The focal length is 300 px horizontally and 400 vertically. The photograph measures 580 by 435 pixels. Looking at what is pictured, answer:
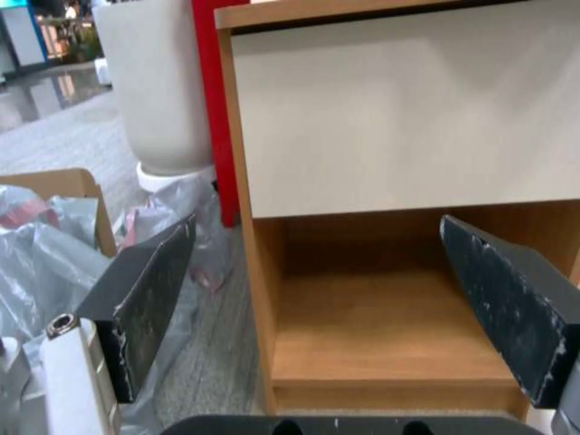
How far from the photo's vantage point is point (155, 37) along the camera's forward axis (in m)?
0.801

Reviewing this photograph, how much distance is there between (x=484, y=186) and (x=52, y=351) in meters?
0.359

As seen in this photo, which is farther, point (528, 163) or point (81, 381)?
point (528, 163)

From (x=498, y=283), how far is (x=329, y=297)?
471 mm

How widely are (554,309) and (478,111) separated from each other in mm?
254

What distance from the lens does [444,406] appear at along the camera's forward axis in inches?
17.39

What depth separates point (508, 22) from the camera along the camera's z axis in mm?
247

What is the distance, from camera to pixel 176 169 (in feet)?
3.155

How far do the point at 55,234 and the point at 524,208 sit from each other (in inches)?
25.72

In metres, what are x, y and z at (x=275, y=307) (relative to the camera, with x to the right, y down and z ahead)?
(-0.024, 0.114, 0.500)

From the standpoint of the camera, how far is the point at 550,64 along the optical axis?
10.18 inches

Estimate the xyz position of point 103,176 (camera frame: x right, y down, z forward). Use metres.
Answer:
(-0.845, -0.140, 1.330)

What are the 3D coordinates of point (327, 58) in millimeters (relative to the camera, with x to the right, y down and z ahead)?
(35, -108, 268)

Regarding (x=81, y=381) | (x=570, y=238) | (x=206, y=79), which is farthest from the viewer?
(x=206, y=79)

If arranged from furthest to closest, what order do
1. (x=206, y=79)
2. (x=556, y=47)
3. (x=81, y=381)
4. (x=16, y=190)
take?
(x=206, y=79), (x=16, y=190), (x=556, y=47), (x=81, y=381)

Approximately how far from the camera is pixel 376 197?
32.0 cm

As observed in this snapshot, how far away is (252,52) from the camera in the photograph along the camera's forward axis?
271 millimetres

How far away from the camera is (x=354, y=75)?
27.2cm

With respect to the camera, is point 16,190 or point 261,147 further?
point 16,190

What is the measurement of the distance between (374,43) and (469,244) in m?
0.201

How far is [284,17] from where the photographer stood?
25.1cm

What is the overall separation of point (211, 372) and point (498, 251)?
535mm

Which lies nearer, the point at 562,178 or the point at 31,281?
the point at 562,178
